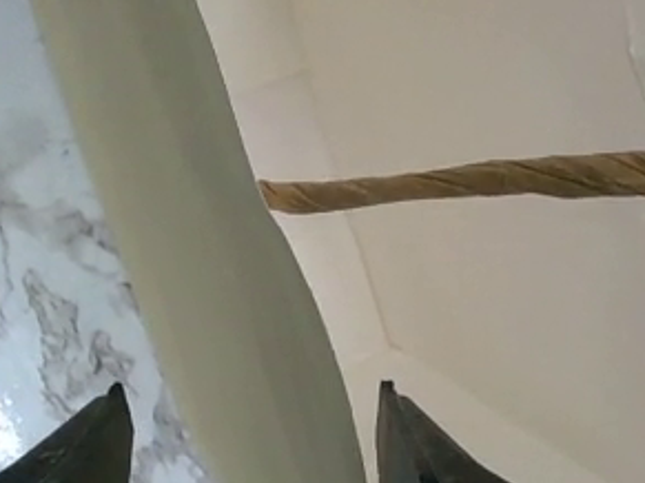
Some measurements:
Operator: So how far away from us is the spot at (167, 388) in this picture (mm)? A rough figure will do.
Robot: 409 millimeters
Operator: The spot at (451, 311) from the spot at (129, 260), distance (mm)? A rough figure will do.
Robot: 142 millimeters
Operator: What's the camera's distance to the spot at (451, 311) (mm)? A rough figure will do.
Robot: 364 millimeters
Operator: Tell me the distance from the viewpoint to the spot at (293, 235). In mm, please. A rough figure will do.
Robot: 417 millimeters
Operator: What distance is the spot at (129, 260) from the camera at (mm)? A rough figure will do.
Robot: 385 millimeters
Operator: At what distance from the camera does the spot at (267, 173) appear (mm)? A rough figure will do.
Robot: 407 millimeters
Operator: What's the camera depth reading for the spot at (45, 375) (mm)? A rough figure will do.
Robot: 391 millimeters
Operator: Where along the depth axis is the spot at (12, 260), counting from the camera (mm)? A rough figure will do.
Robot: 379 millimeters
